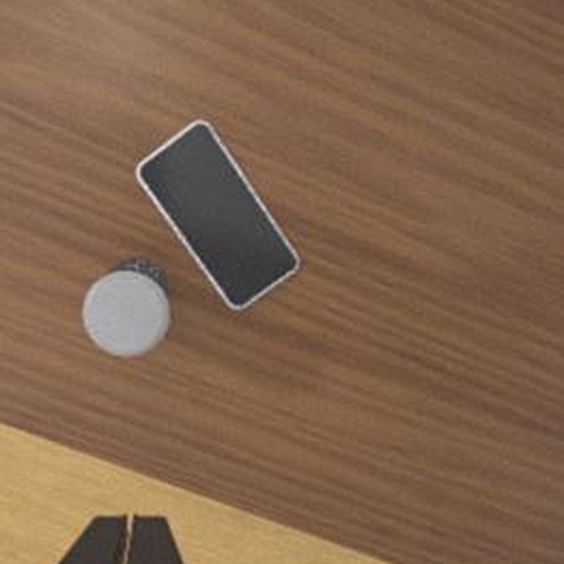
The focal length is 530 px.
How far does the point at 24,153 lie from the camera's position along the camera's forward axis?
0.41m

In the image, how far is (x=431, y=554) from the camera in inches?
20.83

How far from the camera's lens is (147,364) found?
0.45 metres

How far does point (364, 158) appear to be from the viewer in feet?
1.54

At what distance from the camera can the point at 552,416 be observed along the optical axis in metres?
0.54

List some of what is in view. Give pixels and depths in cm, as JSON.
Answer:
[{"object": "can", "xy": [128, 308], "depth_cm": 30.7}, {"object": "phone", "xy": [218, 214], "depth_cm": 43.8}]
